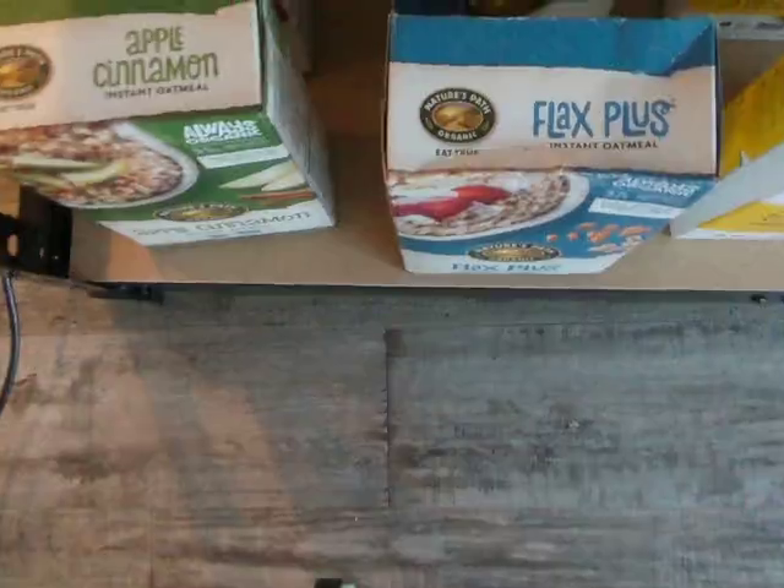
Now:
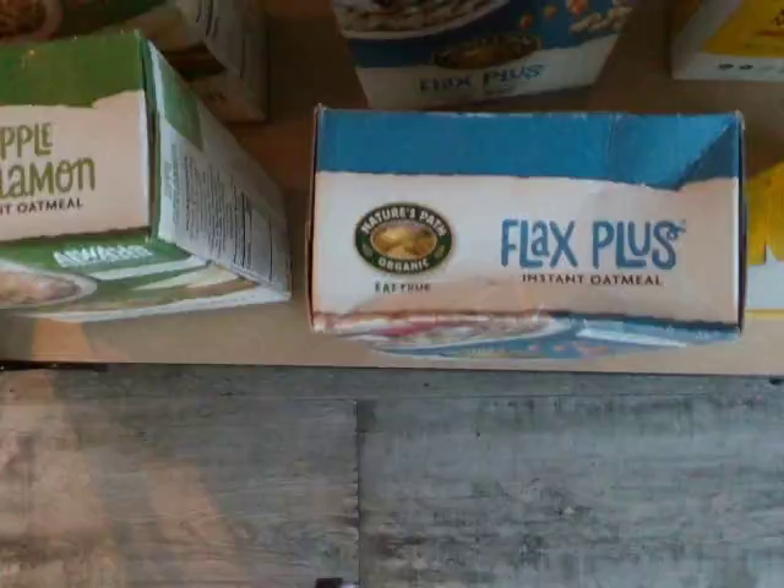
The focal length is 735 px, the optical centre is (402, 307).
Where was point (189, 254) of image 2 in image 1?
[280, 141]
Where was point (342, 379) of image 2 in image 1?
[372, 310]
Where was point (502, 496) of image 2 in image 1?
[515, 412]
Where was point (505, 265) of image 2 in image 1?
[536, 135]
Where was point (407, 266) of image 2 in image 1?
[460, 136]
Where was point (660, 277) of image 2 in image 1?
[657, 142]
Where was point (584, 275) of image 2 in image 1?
[598, 142]
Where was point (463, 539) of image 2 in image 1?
[481, 450]
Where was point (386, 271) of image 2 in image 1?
[444, 140]
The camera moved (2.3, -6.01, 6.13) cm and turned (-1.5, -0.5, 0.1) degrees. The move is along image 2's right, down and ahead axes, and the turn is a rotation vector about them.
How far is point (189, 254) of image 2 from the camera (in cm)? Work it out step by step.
Match in image 1: (280, 141)
Lens distortion: small
With the camera's turn undone = (280, 141) rotated by (1.5, 0.5, -0.1) degrees = (286, 121)
Disparity in y = 121 − 254 = -133 px
Pixels from centre = 121 − 307 = -186 px
Depth = (focal length × move down − pixels from centre × move ahead) / disparity = (735 × (-6.01) − (-186) × 6.13) / (-133) = (-4417.35 − (-1140.18)) / (-133) = -3277.17 / (-133) = 24.6 cm
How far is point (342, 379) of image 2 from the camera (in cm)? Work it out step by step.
Match in image 1: (372, 310)
Lens distortion: small
With the camera's turn undone = (372, 310) rotated by (1.5, 0.5, -0.1) degrees = (378, 291)
Disparity in y = 291 − 379 = -88 px
Pixels from centre = 291 − 307 = -16 px
Depth = (focal length × move down − pixels from centre × move ahead) / disparity = (735 × (-6.01) − (-16) × 6.13) / (-88) = (-4417.35 − (-98.08)) / (-88) = -4319.27 / (-88) = 49.1 cm
